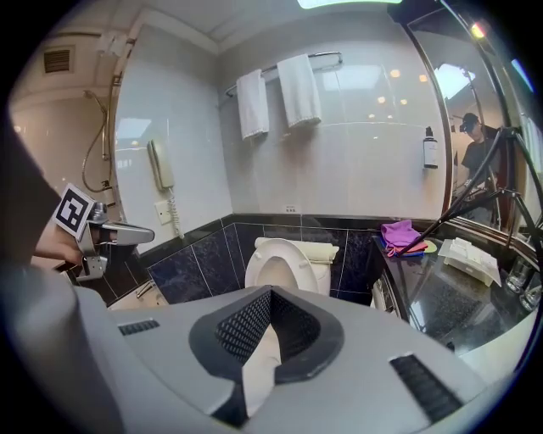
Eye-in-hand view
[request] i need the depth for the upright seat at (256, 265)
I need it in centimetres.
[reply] roughly 58.6 centimetres
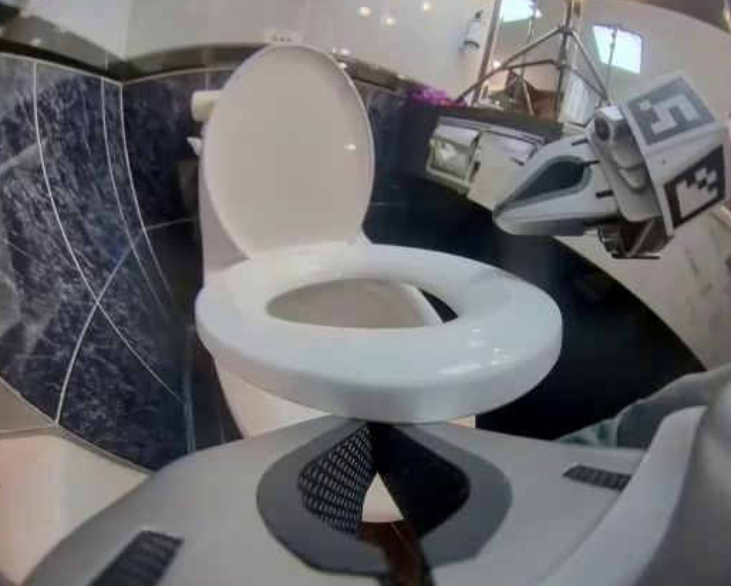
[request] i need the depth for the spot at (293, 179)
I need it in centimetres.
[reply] roughly 40.7 centimetres
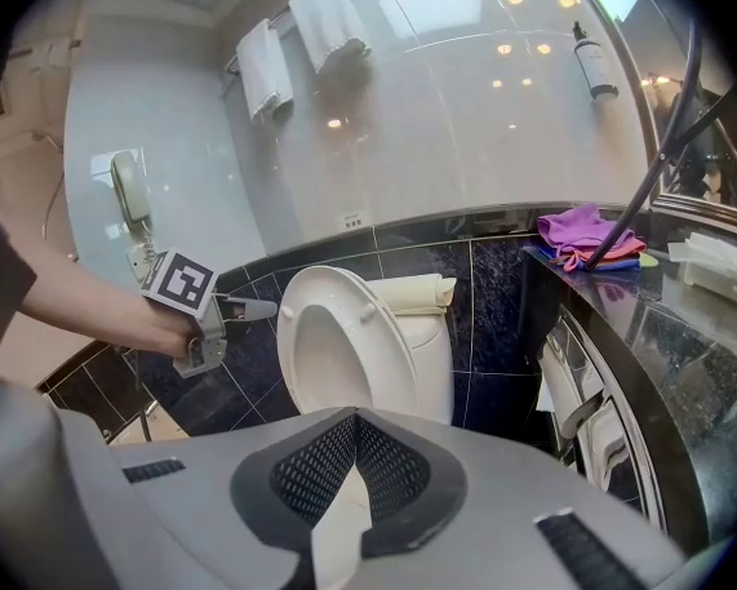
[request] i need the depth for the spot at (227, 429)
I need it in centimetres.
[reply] roughly 48.6 centimetres
